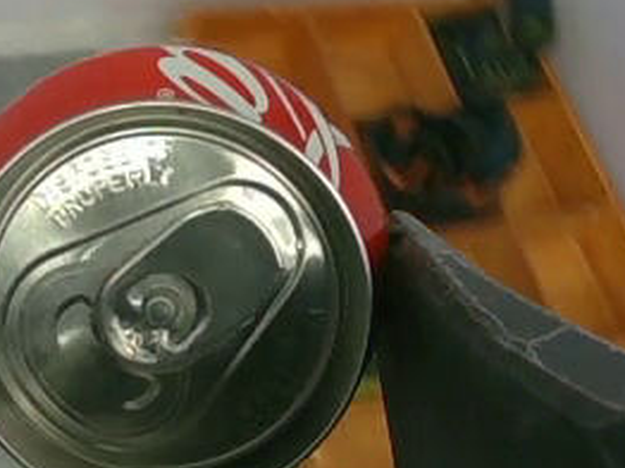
The spot at (339,340) is at a depth of 4.9in.
Along the camera's viewing axis, the spot at (359,1) is 25.2in out.
Behind the spot at (456,313), at a greater camera distance, sits the spot at (79,25), by 18.5in.
